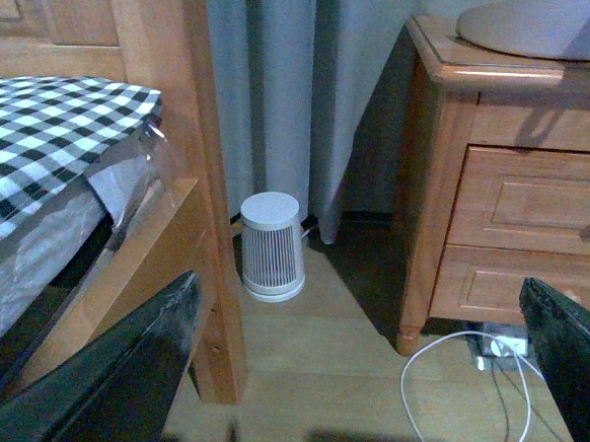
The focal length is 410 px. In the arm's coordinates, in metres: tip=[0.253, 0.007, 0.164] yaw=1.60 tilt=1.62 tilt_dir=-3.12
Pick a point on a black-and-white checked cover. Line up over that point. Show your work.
Black-and-white checked cover: at (61, 123)
Spot straight below the gripper: below the picture
Offset right in the picture: about -0.178 m
Offset up in the picture: about 0.175 m
Picture right, in the arm's axes = (cos(yaw), sin(yaw)) = (cos(1.60), sin(1.60)) = (-0.029, 1.000)
Picture up, in the arm's axes = (-sin(yaw), cos(yaw)) = (-1.000, -0.029)
Move = offset right * picture right + offset up * picture up = -0.178 * (-0.029, 1.000) + 0.175 * (-1.000, -0.029) = (-0.170, -0.183) m
Goal = tip + move = (0.253, 0.007) + (-0.170, -0.183) = (0.083, -0.176) m
Length of the move = sqrt((-0.170)^2 + (-0.183)^2) = 0.250 m
Lined up already (within 0.02 m)? 0.250 >= 0.02, so no
